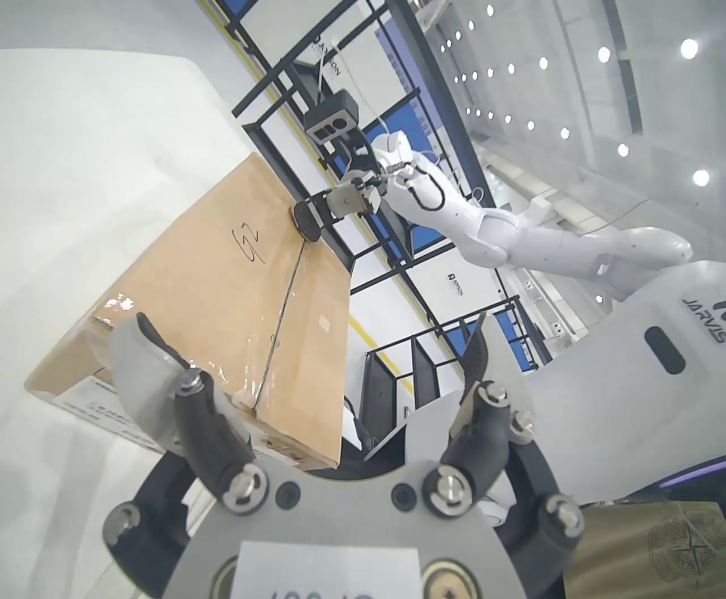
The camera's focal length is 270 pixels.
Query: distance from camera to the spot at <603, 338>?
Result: 15.1 inches
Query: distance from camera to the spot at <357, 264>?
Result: 103.4 inches
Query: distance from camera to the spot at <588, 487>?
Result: 13.6 inches
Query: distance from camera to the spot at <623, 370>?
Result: 13.2 inches
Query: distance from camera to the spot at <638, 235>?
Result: 16.8 inches
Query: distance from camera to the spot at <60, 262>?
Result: 10.2 inches
